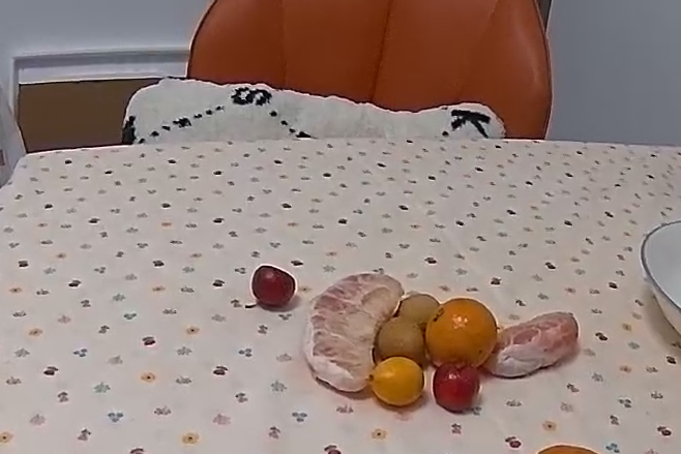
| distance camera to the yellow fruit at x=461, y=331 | 39.1 centimetres |
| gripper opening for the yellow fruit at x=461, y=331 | 3.7 centimetres |
